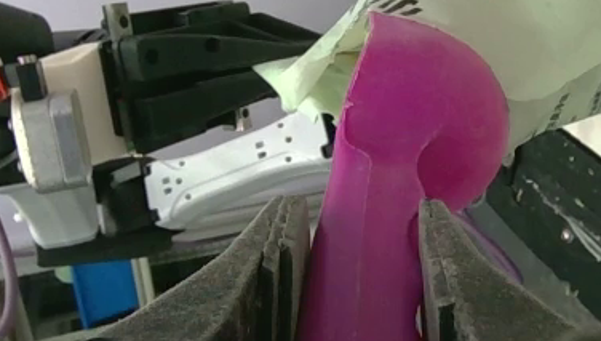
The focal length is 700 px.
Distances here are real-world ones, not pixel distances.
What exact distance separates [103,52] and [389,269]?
0.922ft

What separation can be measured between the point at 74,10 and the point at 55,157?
55.0cm

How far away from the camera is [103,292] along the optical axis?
2.46 metres

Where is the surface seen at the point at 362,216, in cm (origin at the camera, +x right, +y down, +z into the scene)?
(1.2, 0.9, 13.4)

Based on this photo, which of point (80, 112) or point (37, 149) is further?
point (80, 112)

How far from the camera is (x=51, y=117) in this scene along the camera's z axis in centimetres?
32.0

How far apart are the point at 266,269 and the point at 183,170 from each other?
0.59 metres

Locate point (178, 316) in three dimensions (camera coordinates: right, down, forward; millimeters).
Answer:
(-14, 17, 88)

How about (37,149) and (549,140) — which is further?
(549,140)

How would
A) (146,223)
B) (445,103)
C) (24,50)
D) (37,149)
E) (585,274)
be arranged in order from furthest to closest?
1. (146,223)
2. (585,274)
3. (24,50)
4. (37,149)
5. (445,103)

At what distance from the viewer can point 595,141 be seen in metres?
0.49

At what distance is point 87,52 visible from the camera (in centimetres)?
36.0

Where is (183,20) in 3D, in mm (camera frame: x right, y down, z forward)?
(-64, -84, 392)

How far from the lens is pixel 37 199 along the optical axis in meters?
0.58

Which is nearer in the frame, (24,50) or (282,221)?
(282,221)

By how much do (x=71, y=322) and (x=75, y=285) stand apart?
251mm

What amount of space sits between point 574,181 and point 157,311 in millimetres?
498

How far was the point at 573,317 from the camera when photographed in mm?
562

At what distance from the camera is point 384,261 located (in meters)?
0.12

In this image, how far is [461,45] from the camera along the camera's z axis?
0.19m

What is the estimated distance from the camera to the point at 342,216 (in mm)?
136

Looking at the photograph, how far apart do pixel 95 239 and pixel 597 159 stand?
18.06 inches

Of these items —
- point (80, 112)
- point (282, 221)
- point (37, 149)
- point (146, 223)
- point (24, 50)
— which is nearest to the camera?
point (282, 221)
